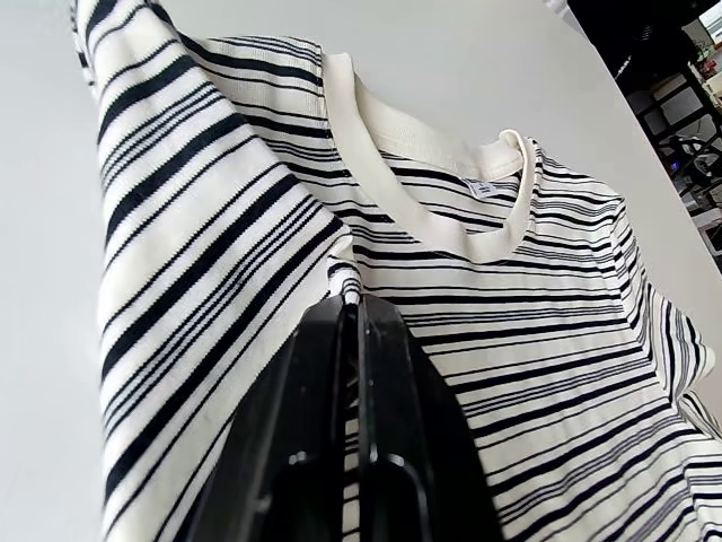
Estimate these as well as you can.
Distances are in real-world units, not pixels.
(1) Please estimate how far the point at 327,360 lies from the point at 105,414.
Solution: The point at 327,360 and the point at 105,414 sit about 5.6 centimetres from each other.
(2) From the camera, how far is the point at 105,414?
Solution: In this image, the depth of the point at 105,414 is roughly 8.0 centimetres.
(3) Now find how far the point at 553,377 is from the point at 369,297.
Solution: The distance from the point at 369,297 to the point at 553,377 is 11.5 centimetres.
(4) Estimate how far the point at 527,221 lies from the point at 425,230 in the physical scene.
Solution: A straight line from the point at 425,230 to the point at 527,221 would be 8.5 centimetres long.
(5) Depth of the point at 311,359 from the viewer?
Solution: The point at 311,359 has a depth from the camera of 7.0 centimetres.
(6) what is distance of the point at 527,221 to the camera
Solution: In this image, the depth of the point at 527,221 is roughly 19.8 centimetres.
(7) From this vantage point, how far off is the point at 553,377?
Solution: From the look of it, the point at 553,377 is 16.1 centimetres from the camera.
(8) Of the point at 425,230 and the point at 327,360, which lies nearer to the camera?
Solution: In the comparison between the point at 425,230 and the point at 327,360, the closer to the camera is the point at 327,360.
